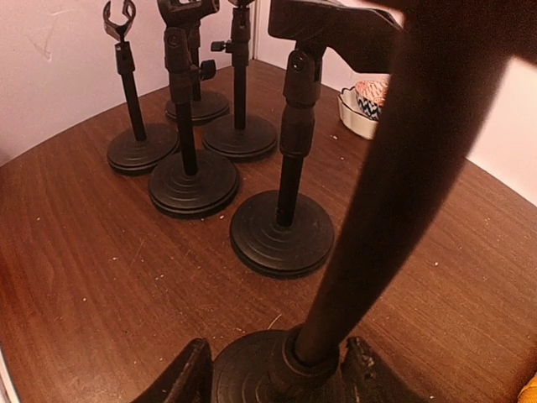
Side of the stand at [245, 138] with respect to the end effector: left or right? left
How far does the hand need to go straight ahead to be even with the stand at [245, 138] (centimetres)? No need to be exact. approx. 33 centimetres
